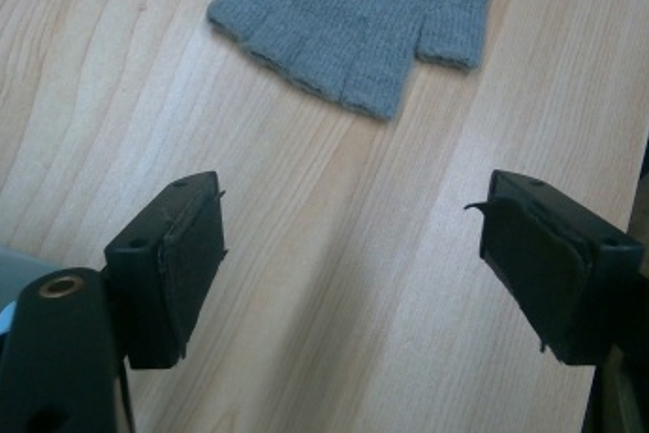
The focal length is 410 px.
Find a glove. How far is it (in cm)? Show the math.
Position in the image: (339, 32)
Edge pixels: (245, 49), (480, 49)
Apparent size = 480 - 245 = 235 px
True size: about 10.3 cm
Distance from the camera = focal length * true size / apparent size = 410 * 10.3 / 235 = 18.0 cm
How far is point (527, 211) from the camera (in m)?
0.088
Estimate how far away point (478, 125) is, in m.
0.181
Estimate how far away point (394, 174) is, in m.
0.172
